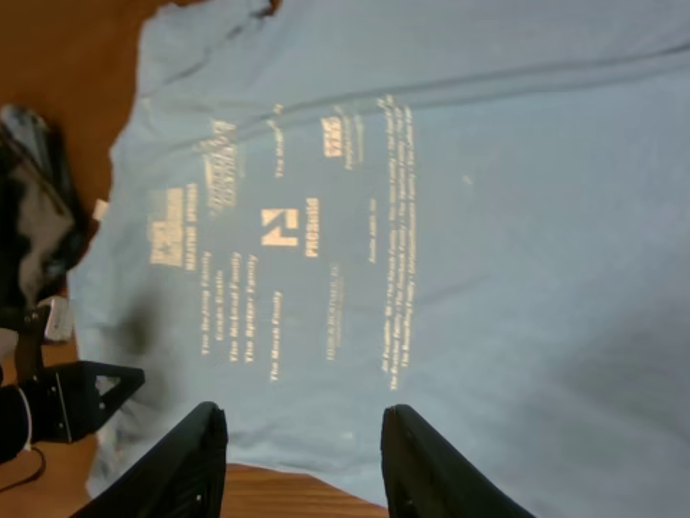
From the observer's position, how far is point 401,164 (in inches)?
16.00

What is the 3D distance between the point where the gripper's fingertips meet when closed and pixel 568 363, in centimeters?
30.2

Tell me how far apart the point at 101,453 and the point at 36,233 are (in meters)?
0.29

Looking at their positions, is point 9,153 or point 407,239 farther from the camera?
point 9,153

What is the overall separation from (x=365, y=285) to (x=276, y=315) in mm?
100

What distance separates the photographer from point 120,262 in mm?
564

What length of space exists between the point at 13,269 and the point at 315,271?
40.5cm

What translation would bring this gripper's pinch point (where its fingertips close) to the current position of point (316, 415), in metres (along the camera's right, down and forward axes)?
(-0.018, 0.110, 0.337)

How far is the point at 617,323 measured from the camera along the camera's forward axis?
33.2 cm

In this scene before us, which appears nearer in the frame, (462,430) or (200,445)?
(200,445)

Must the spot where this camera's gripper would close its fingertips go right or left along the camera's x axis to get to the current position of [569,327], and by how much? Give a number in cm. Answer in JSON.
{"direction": "right", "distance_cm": 16.7}

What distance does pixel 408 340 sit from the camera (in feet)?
1.30

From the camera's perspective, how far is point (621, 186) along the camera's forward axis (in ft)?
1.10

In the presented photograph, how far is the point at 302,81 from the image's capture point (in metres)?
0.46

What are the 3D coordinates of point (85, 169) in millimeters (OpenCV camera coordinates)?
(-357, -124, 610)

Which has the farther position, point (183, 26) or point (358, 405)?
point (183, 26)

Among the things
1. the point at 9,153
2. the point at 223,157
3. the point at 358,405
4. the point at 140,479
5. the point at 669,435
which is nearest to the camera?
the point at 140,479

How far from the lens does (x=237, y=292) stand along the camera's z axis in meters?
0.48

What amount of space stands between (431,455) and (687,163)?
0.34 meters

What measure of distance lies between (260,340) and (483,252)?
0.23 metres

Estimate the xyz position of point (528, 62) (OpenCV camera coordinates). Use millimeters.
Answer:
(138, -149, 365)

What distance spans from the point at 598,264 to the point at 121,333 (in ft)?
1.68

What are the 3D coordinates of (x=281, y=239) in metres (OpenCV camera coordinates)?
(-0.064, -0.019, 0.458)

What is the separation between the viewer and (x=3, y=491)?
0.67 m

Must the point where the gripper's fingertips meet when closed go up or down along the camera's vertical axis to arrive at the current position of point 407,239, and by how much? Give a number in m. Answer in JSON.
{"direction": "up", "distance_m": 0.051}

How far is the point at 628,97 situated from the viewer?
1.101 feet

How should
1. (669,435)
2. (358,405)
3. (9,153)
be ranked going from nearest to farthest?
(669,435)
(358,405)
(9,153)
